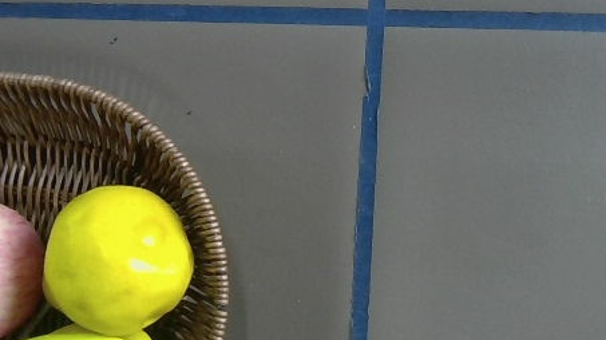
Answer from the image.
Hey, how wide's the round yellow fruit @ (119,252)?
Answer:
Somewhere near 2.7 inches.
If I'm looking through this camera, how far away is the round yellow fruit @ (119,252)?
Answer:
The camera is 11.7 inches from the round yellow fruit @ (119,252).
